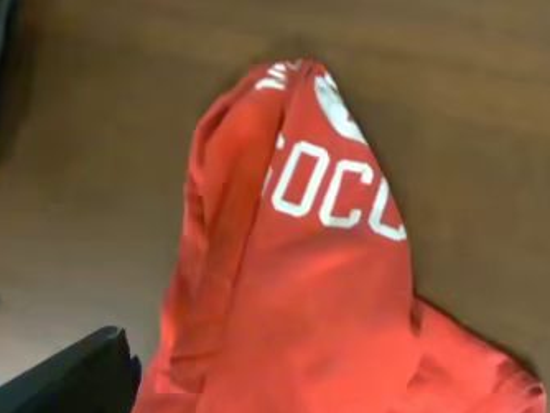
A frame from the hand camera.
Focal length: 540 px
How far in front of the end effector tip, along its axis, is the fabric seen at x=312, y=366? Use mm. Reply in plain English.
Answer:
In the gripper's forward direction, the gap from the tips to the fabric seen at x=312, y=366 measures 202 mm.
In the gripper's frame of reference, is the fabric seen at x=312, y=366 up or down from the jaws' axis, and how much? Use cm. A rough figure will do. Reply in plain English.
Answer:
In the gripper frame, the vertical correction needed to align with the fabric seen at x=312, y=366 is 21 cm down.
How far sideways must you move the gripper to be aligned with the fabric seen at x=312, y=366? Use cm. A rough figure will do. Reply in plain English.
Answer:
Centering the tool tip on the fabric seen at x=312, y=366 calls for a sideways translation of 3 cm left.
